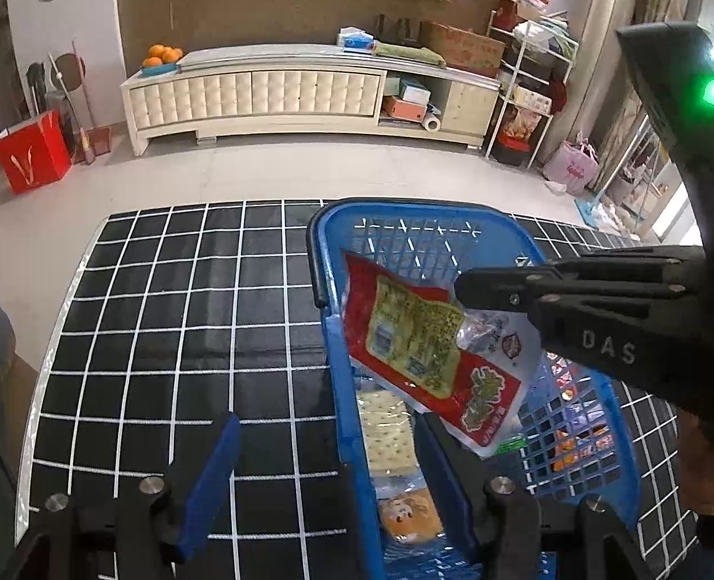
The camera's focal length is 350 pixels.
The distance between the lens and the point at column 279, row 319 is 12.8 in.
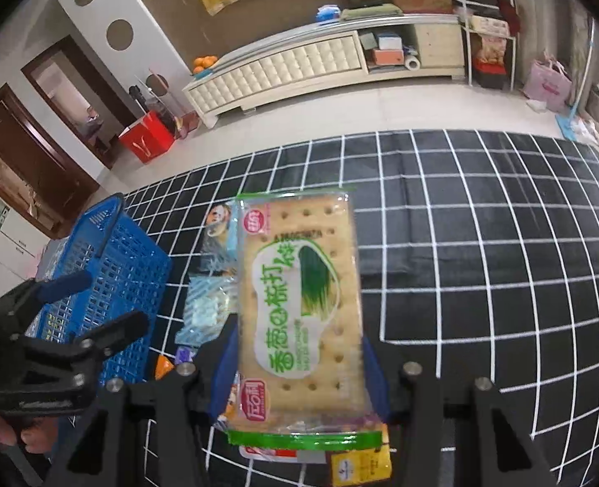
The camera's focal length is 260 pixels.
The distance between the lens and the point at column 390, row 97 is 44.6 in.
